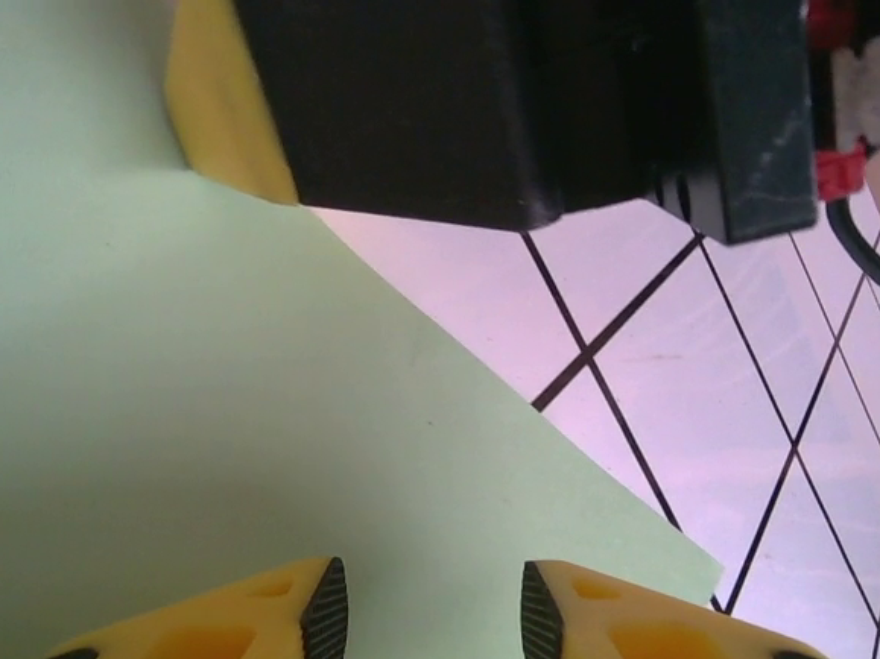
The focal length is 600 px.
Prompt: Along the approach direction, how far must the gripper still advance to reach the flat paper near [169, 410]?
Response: Roughly 0.017 m ahead of the tips.

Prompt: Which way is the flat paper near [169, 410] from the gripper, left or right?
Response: Should be left.

